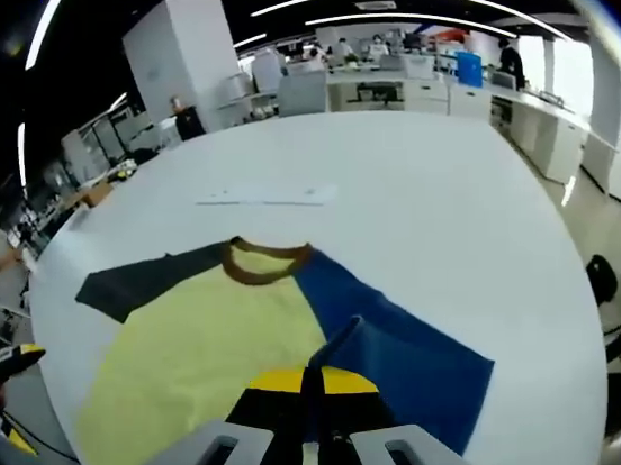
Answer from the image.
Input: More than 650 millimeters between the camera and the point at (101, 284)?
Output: nope
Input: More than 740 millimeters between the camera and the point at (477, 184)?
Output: nope
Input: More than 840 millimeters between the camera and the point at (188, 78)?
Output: yep
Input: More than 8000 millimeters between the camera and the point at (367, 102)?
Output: nope
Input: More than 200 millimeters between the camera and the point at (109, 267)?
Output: yep
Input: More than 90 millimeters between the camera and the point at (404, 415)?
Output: yep
